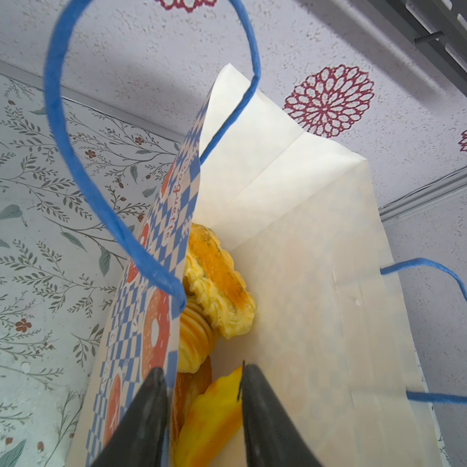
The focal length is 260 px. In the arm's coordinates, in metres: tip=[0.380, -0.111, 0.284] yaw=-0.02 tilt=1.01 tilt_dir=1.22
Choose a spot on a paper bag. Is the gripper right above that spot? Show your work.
Paper bag: pixel (285, 201)
Going straight down, the gripper lands at: (97, 376)
Gap right in the picture ≈ 0.144 m
Gap up in the picture ≈ 0.160 m
Picture right, in the arm's axes = (cos(yaw), sin(yaw)) = (cos(-0.02), sin(-0.02)) = (1.000, -0.020)
Picture up, in the arm's axes = (-sin(yaw), cos(yaw)) = (0.020, 1.000)
Move = gap right × picture right + gap up × picture up = 0.144 × (1.000, -0.020) + 0.160 × (0.020, 1.000) = (0.147, 0.157) m
Target = tip + move = (0.380, -0.111) + (0.147, 0.157) = (0.527, 0.046) m
Distance to move = √(0.147² + 0.157²) = 0.215 m
Lined up (within 0.02 m)? 0.215 ≥ 0.02, so no
